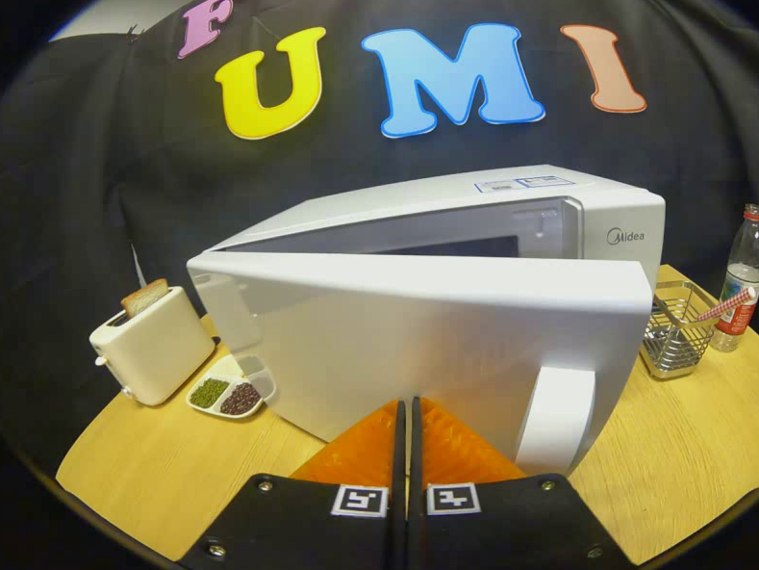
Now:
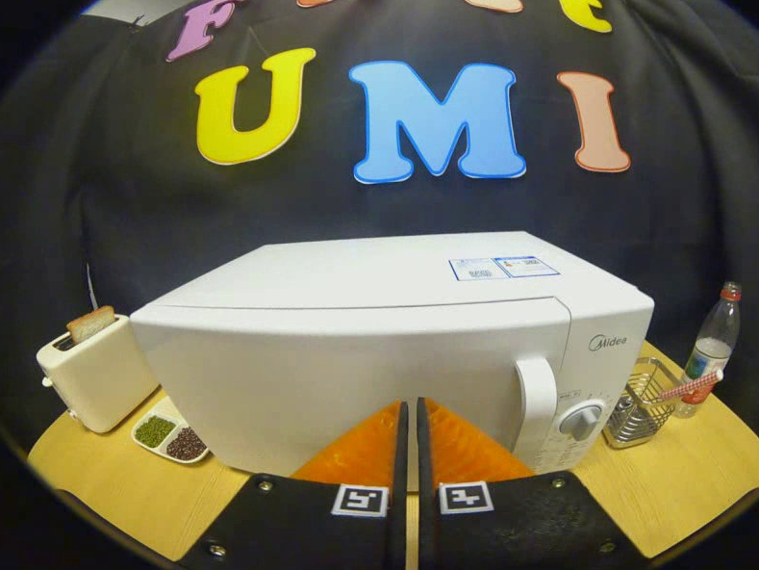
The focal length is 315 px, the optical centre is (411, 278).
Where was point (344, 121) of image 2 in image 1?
[365, 87]
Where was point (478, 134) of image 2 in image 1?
[494, 84]
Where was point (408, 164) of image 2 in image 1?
[431, 116]
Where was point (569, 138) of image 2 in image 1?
[581, 83]
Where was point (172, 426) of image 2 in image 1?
[226, 385]
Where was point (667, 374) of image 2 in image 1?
[702, 297]
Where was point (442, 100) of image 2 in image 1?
[454, 58]
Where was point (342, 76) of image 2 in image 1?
[355, 47]
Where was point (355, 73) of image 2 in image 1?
[367, 43]
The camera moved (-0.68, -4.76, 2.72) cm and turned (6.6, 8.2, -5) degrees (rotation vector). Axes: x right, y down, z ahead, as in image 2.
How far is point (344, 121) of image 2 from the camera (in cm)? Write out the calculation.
Match in image 1: (365, 87)
Lens distortion: too large to triangulate
Depth by eye ≈ 55.0 cm
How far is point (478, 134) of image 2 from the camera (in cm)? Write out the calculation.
Match in image 1: (494, 84)
Lens distortion: too large to triangulate
Depth by eye ≈ 56.2 cm
